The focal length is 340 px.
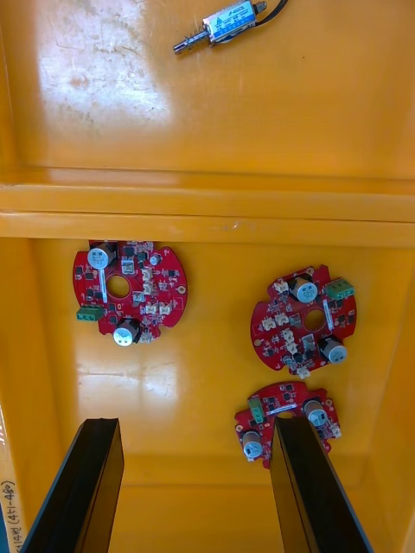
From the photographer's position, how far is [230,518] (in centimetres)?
31.8

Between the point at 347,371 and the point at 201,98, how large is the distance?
0.834ft

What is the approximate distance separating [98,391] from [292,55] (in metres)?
0.30

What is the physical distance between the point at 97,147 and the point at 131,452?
281mm

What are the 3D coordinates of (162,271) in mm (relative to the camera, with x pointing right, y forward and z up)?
(-28, 252, -2)

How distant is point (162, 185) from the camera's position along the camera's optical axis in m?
0.20

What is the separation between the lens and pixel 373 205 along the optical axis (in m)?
0.19

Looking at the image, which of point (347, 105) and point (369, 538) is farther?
point (369, 538)

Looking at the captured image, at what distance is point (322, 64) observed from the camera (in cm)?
22.2

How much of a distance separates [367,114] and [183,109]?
0.13 m

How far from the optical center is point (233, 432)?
1.049 ft

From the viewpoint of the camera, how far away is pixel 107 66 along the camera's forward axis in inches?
8.68

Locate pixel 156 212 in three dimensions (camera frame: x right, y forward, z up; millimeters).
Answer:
(-23, 188, 31)

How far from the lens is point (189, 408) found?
310 mm

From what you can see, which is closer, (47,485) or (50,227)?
(50,227)

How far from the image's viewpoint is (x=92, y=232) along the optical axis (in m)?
0.19

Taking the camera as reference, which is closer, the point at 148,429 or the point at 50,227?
the point at 50,227
